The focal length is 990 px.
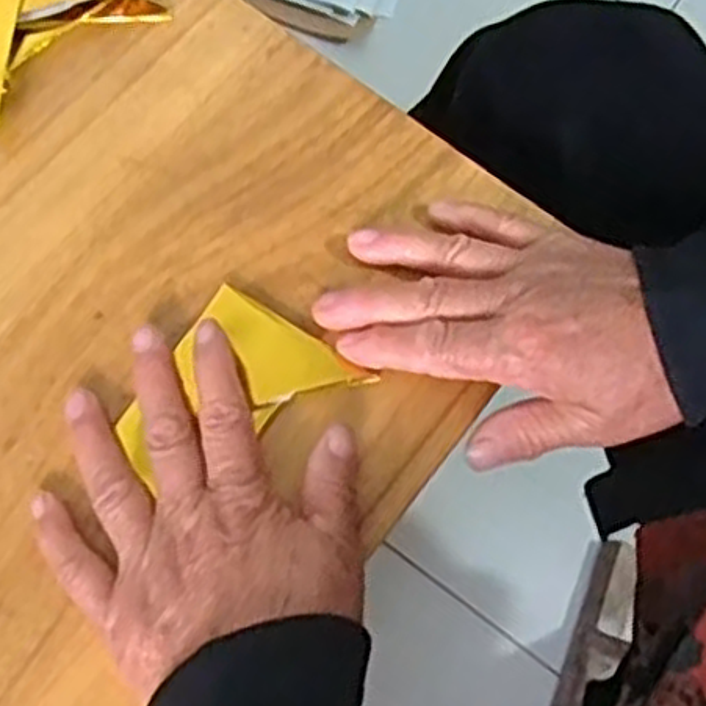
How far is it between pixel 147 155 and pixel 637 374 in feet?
0.756

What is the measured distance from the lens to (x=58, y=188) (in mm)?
433

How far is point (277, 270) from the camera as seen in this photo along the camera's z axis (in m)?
0.424

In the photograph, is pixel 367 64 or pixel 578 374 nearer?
pixel 578 374

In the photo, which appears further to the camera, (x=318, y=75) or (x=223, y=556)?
(x=318, y=75)

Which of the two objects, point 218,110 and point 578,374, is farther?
point 218,110

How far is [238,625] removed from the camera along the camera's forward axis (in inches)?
13.55

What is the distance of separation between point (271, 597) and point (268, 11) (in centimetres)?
77.4

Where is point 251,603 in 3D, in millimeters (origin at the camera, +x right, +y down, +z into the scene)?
(-34, 83, 348)

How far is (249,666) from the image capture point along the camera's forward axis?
1.104 ft

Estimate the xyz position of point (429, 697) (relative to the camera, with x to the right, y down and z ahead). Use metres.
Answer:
(0.059, 0.261, 0.808)

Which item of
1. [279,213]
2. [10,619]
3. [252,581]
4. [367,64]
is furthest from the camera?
[367,64]

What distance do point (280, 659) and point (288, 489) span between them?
0.076 metres

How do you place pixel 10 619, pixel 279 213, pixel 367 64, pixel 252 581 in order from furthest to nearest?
pixel 367 64 > pixel 279 213 > pixel 10 619 > pixel 252 581

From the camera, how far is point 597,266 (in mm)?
386

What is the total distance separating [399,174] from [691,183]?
0.133m

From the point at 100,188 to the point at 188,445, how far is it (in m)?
0.128

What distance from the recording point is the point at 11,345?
41.5cm

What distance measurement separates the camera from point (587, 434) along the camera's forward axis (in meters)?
0.382

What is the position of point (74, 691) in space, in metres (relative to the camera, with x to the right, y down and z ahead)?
(-0.102, 0.121, 0.382)

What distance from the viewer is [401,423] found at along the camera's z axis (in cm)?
40.5

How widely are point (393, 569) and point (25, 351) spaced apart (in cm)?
48.9

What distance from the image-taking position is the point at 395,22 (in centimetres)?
99.7
